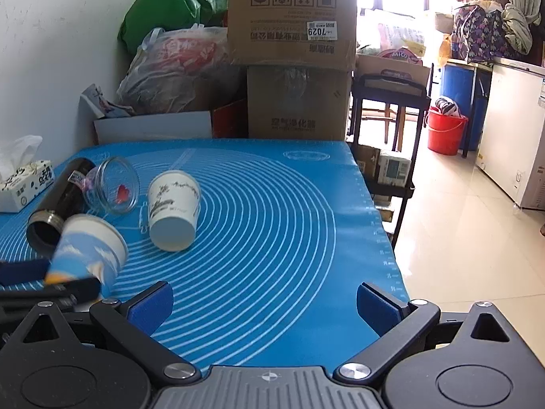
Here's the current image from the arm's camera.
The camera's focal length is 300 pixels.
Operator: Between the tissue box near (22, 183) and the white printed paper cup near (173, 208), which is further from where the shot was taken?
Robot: The tissue box
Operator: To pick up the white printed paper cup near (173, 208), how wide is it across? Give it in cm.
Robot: 6.0 cm
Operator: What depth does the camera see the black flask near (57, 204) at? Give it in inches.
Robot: 12.3 in
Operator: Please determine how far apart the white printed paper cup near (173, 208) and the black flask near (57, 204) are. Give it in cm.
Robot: 17.1 cm
